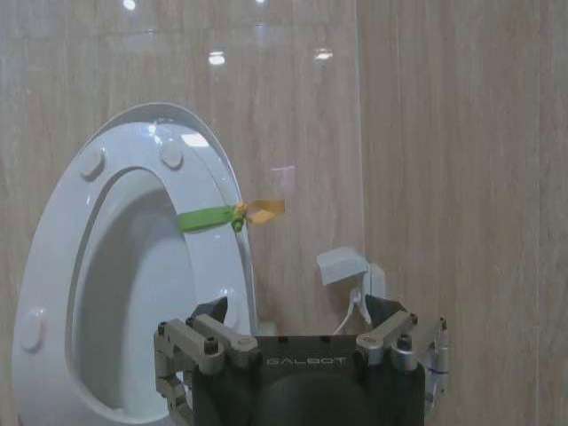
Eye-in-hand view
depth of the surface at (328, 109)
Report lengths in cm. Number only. 75.9
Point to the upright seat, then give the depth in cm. (133, 169), 46.5 cm
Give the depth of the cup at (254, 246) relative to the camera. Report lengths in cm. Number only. Cup not visible
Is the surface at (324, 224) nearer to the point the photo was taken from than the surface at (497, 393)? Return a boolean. False
